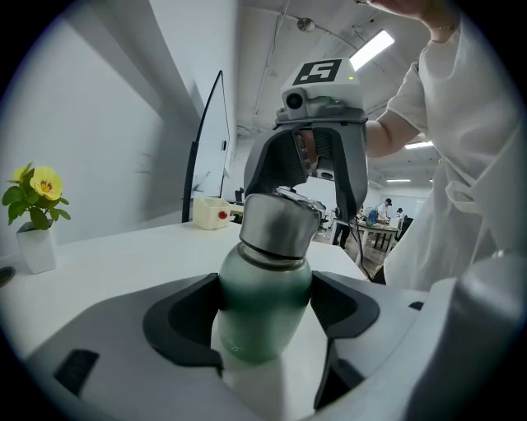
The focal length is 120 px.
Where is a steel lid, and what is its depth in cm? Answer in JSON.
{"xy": [276, 219], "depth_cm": 7.5}
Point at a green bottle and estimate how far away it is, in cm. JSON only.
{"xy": [264, 309], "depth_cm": 7.3}
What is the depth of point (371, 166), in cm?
373.7
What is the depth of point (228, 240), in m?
0.356
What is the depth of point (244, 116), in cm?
305.7
